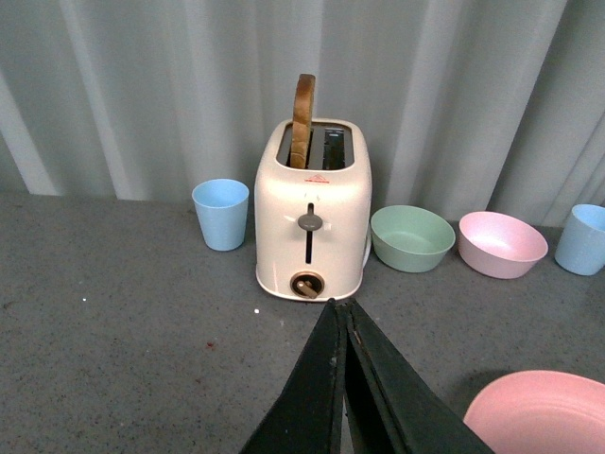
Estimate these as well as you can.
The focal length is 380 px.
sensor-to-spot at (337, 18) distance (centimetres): 50
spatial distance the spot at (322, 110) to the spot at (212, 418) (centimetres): 44
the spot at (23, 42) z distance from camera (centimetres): 54
